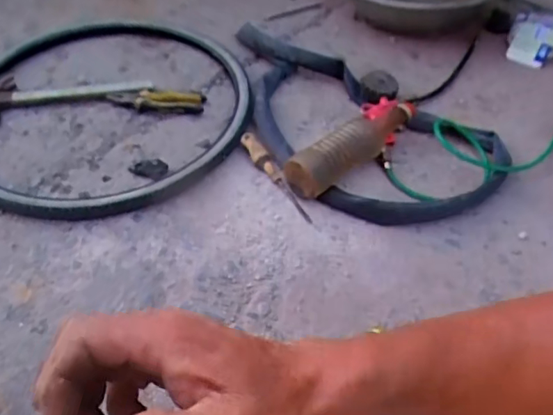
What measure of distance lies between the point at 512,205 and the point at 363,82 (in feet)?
1.29

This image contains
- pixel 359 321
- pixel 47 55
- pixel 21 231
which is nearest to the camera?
pixel 359 321

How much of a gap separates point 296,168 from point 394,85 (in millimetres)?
344

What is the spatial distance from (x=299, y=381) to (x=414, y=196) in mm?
687

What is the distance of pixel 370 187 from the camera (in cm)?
87.2

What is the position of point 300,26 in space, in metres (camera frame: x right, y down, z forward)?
(0.060, -0.450, 1.312)

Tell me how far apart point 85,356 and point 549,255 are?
2.629 feet

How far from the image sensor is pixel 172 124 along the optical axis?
1.02m

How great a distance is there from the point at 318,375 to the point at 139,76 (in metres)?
1.01

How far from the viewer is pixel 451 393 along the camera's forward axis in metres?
0.30

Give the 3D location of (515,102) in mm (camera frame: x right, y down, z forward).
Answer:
(511, -224, 1159)

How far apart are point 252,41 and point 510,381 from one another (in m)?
1.00

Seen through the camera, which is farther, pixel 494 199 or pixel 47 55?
pixel 47 55

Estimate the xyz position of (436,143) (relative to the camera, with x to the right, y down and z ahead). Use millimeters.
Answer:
(298, -119, 1002)

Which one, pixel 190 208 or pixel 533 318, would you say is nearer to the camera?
pixel 533 318

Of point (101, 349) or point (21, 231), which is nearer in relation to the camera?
point (101, 349)

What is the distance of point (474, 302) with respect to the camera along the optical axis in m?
0.78

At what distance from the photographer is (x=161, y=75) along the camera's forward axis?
114.5cm

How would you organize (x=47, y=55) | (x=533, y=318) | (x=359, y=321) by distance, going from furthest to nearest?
(x=47, y=55)
(x=359, y=321)
(x=533, y=318)

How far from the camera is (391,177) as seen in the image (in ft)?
3.07

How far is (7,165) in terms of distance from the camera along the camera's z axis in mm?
932

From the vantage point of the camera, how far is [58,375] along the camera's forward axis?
221 millimetres

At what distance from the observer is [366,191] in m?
0.87
